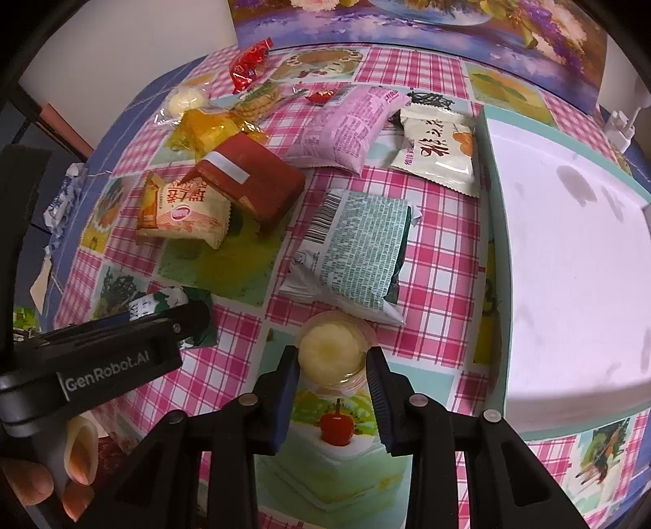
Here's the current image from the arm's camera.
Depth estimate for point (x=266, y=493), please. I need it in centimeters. 11.1 centimeters
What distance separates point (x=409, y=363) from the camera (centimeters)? 12.8 centimeters
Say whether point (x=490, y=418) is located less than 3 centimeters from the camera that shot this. no
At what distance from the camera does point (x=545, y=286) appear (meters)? 0.118 meters
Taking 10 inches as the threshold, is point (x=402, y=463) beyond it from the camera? no
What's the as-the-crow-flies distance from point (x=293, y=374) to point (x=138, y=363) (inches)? 2.4 inches
